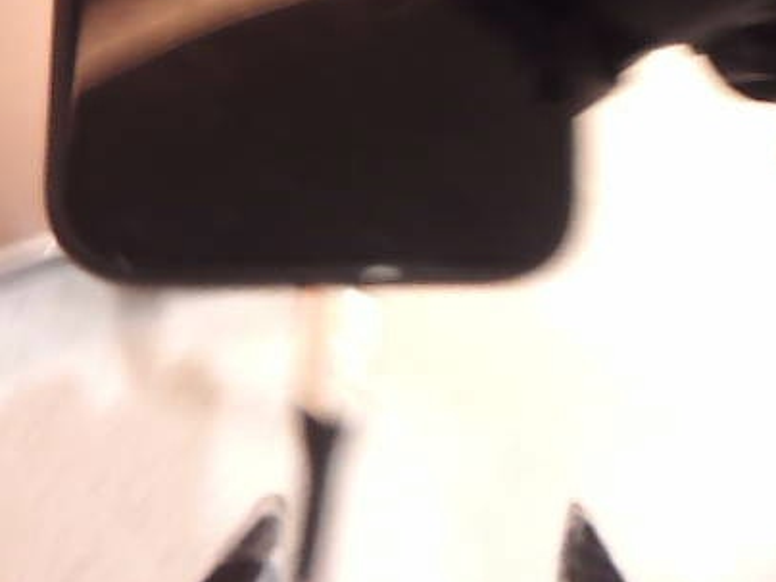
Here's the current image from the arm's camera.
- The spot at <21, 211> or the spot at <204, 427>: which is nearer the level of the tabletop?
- The spot at <204, 427>.
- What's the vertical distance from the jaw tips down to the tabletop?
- Approximately 10.8 centimeters.
